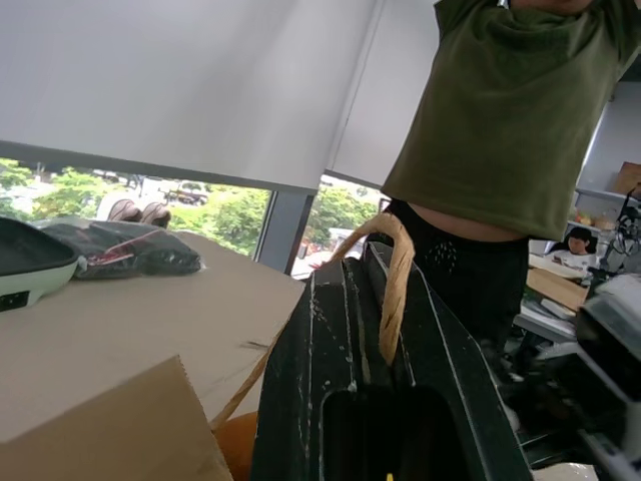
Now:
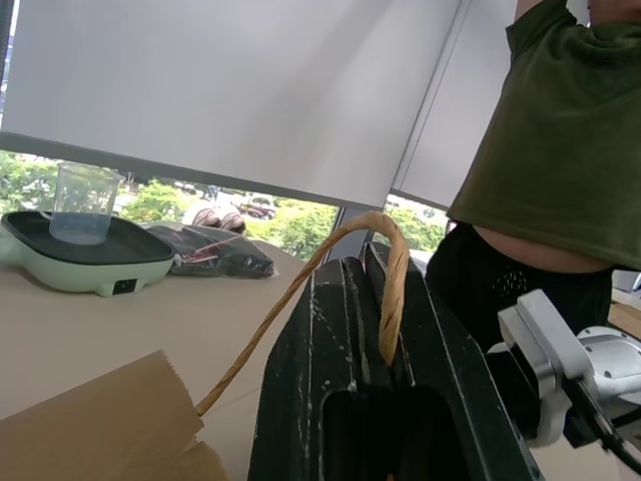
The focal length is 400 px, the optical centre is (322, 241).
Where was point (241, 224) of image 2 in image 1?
[166, 214]
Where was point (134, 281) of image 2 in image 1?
[26, 293]
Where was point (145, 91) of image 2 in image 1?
[33, 67]
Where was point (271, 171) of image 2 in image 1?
[195, 156]
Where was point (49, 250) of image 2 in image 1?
out of view
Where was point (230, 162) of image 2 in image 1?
[147, 148]
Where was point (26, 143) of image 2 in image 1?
out of view
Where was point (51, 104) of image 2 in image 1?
out of view
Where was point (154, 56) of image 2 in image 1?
[40, 24]
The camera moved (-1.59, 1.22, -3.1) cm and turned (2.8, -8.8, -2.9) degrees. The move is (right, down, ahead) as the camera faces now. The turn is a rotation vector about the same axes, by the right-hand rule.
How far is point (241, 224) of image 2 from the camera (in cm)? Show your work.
Same point in image 1: (166, 214)
Lens distortion: small
Without the rotation = (166, 214) rotated by (-2.8, 8.8, 2.9) degrees = (235, 228)
Parallax in x = 235 − 241 = -6 px, too small to triangulate
Depth ≈ 117.3 cm
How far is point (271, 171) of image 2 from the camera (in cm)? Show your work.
Same point in image 1: (195, 156)
Lens distortion: small
Without the rotation = (195, 156) rotated by (-2.8, 8.8, 2.9) degrees = (265, 174)
Parallax in x = 265 − 271 = -6 px, too small to triangulate
Depth ≈ 101.4 cm
